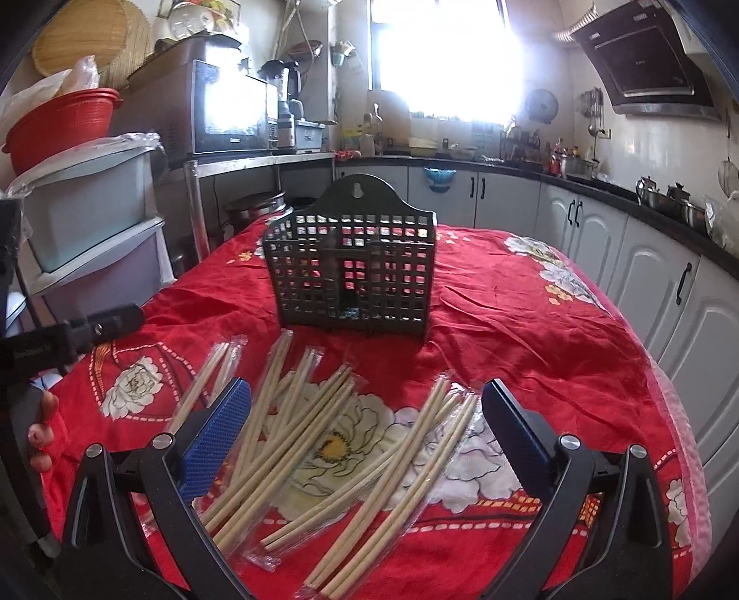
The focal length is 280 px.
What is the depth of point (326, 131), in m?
1.53
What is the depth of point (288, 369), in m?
0.26
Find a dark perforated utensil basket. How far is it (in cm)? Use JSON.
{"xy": [350, 259], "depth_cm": 27.3}
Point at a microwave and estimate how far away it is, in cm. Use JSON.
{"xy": [206, 111], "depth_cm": 49.2}
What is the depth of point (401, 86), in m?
1.73
